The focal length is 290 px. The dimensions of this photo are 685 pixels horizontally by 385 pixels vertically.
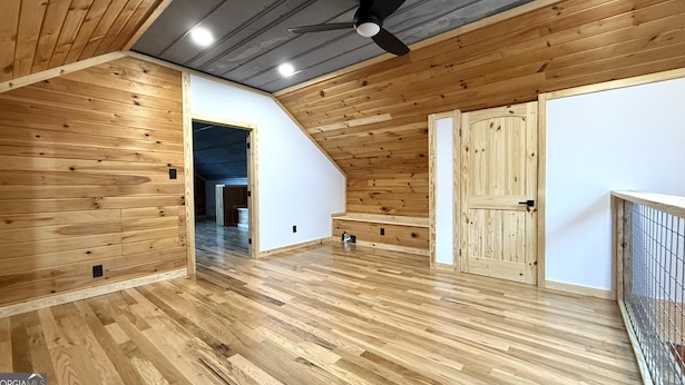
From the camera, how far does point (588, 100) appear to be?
281 centimetres

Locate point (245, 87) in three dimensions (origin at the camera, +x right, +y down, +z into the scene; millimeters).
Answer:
(-1424, -1542, 4295)

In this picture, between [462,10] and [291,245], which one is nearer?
[462,10]

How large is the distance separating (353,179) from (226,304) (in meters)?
3.78

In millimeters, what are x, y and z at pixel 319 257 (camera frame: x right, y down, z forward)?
(-360, 992, 4457)

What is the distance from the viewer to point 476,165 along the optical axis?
3.55 m

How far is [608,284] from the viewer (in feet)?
9.06

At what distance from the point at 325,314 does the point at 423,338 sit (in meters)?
0.84

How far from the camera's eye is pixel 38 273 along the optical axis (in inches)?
107

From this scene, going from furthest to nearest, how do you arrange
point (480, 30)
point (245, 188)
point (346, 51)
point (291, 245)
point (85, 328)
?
point (245, 188)
point (291, 245)
point (346, 51)
point (480, 30)
point (85, 328)

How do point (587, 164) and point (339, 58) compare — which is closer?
point (587, 164)

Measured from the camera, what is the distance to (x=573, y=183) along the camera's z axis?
2917 millimetres

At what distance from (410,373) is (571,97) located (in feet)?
9.77

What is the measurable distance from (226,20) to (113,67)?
1.53m

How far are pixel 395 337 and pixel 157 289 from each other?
259cm

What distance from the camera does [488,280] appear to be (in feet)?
10.9

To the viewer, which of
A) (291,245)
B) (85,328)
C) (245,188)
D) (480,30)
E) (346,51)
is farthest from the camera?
(245,188)

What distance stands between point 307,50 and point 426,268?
3.02m

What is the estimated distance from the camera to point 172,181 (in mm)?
3553

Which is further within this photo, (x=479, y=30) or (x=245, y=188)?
(x=245, y=188)

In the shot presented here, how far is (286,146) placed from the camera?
4915mm

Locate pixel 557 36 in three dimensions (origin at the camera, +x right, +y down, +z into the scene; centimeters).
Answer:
(186, -136, 254)

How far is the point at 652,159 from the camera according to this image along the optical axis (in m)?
2.56
